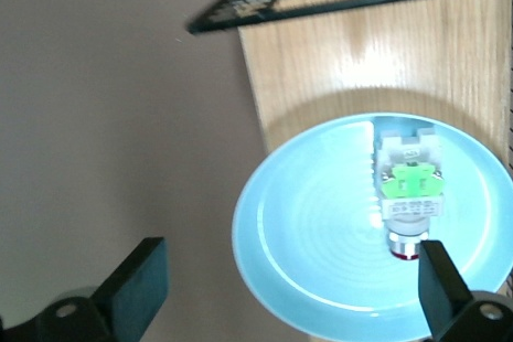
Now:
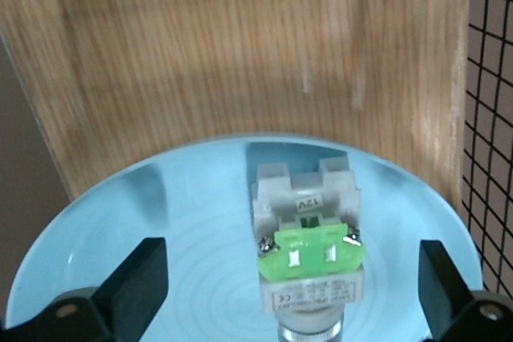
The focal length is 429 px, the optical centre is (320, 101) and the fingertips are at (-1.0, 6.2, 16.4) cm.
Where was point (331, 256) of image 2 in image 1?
[424, 185]
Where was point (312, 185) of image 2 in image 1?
[413, 143]
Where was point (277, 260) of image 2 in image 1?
[393, 185]
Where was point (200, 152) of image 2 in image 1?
[344, 123]
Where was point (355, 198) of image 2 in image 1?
[439, 151]
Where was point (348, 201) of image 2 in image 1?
[434, 153]
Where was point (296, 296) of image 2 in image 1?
[402, 209]
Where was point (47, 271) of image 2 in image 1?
[253, 197]
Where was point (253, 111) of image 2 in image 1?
[377, 101]
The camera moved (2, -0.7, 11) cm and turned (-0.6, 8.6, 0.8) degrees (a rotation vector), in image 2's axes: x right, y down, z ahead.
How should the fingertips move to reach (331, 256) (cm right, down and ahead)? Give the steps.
In image 1: (424, 185)
Lens distortion: small
Without the rotation = (424, 185) rotated by (0.6, -8.6, -0.8) degrees = (359, 177)
Parallax in y = 177 - 256 = -79 px
Pixels from centre = 177 - 101 = 76 px
Depth = (focal length * move down - pixels from centre * move ahead) / parallax = (429 * (-0.7) - 76 * 11) / (-79) = (-300.3 - 836) / (-79) = -1136.3 / (-79) = 14.4 cm
Right of the camera = (x - centre x) * depth / focal length = (331 - 320) * 14.4 / 429 = 0.4 cm
Down from the camera = (y - centre y) * depth / focal length = (256 - 101) * 14.4 / 429 = 5.2 cm
From the fingertips = (right, down, depth) - fingertips = (0.4, 5.2, 14.4) - (-1.0, 6.2, 16.4) = (1.4, -1.0, -2.0) cm
Would closing now pinch that exact spot? maybe
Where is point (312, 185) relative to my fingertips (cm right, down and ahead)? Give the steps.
In image 1: (413, 143)
Lens distortion: small
Without the rotation = (413, 143) rotated by (0.6, -8.6, -0.8) degrees = (348, 137)
Parallax in y = 137 - 185 = -48 px
Pixels from centre = 137 - 101 = 36 px
Depth = (focal length * move down - pixels from centre * move ahead) / parallax = (429 * (-0.7) - 36 * 11) / (-48) = (-300.3 - 396) / (-48) = -696.3 / (-48) = 14.5 cm
Right of the camera = (x - centre x) * depth / focal length = (312 - 320) * 14.5 / 429 = -0.3 cm
Down from the camera = (y - centre y) * depth / focal length = (185 - 101) * 14.5 / 429 = 2.8 cm
From the fingertips = (right, down, depth) - fingertips = (-0.3, 2.8, 14.5) - (-1.0, 6.2, 16.4) = (0.7, -3.4, -1.9) cm
Would closing now pinch that exact spot? no
